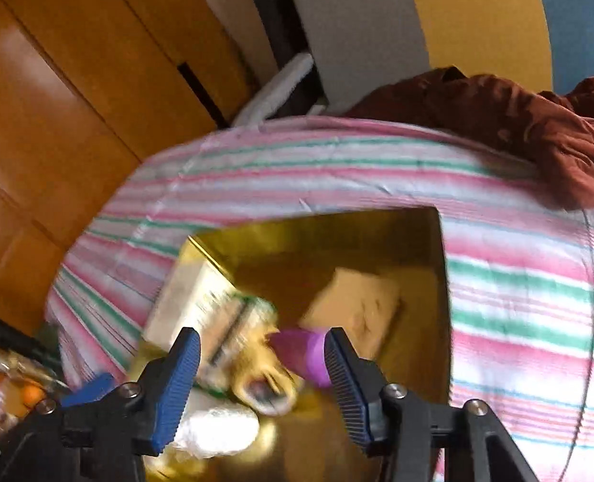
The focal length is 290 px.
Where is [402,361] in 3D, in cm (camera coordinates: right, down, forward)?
(8.6, 9.3, 20.8)

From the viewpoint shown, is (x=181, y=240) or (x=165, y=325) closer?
(x=165, y=325)

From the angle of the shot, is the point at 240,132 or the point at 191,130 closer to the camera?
the point at 240,132

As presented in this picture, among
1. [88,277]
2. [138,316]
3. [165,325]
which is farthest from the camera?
[88,277]

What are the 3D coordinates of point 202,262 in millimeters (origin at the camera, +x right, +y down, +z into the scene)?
(-97, 22, 292)

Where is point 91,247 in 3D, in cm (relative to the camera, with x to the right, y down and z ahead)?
(-49.1, 1.1, 58.1)

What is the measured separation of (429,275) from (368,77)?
2.518 ft

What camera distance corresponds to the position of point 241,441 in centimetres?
18.2

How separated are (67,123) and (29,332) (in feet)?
2.14

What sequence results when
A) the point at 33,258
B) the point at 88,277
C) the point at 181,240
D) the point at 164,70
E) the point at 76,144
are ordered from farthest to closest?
the point at 164,70 → the point at 76,144 → the point at 33,258 → the point at 88,277 → the point at 181,240

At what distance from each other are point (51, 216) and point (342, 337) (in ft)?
2.97

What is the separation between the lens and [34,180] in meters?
0.57

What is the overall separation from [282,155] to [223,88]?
0.92m

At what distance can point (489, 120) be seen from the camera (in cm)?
27.9

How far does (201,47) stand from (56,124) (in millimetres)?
692

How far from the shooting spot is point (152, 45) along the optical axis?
2.682 ft

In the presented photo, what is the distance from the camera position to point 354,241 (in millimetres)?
281

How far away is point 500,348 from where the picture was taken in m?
0.18

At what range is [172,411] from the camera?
7.4 cm

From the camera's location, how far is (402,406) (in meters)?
0.07

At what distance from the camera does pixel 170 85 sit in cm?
92.7

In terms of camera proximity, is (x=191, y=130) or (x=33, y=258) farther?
(x=191, y=130)

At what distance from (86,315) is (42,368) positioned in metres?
0.15
